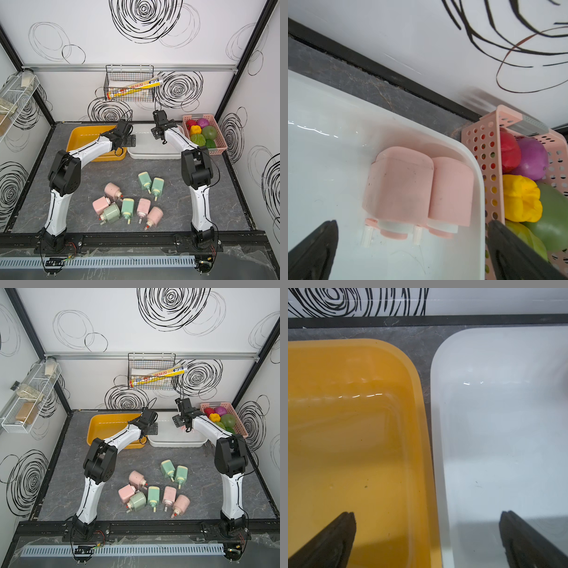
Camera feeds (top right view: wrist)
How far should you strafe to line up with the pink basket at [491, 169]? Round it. Right: 11 cm.
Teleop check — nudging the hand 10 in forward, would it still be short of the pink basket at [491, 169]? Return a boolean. False
